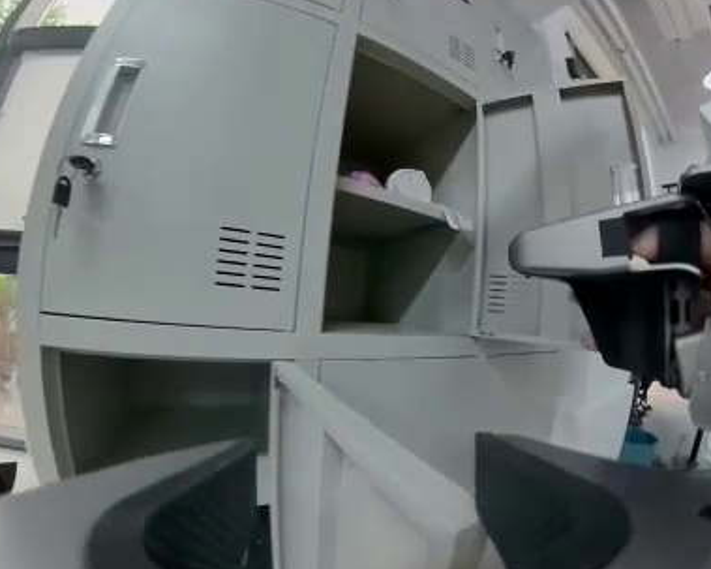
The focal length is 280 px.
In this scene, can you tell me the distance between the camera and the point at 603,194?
0.307m

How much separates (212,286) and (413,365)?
0.260m

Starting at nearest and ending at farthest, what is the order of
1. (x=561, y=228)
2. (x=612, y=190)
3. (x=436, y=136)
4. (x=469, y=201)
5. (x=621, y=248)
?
(x=621, y=248) → (x=561, y=228) → (x=612, y=190) → (x=469, y=201) → (x=436, y=136)

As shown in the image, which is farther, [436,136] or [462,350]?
[436,136]

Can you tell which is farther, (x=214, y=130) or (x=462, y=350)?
(x=462, y=350)

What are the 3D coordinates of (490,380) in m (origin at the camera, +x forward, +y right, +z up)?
(0.430, 0.227, -0.160)

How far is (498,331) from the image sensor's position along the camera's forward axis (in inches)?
15.49

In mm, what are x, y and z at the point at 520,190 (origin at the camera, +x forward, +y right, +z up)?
(388, 252, 149)

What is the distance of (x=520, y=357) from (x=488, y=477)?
487 millimetres

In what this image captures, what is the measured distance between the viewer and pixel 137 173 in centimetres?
23.1

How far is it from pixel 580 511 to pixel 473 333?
1.290 feet

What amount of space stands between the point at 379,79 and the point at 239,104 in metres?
0.274

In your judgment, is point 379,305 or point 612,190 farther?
point 379,305

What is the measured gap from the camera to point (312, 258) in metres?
0.306

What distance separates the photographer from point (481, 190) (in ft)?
1.408

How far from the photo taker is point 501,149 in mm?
418

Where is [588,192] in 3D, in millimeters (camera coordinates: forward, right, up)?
(321, 325, 136)

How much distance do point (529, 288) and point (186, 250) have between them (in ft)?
1.408

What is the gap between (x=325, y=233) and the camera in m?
0.313

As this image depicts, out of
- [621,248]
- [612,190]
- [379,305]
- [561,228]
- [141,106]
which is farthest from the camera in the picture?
[379,305]

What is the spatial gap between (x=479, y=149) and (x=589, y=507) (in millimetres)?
510

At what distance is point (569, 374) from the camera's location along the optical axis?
0.547 meters

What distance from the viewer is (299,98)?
11.84 inches
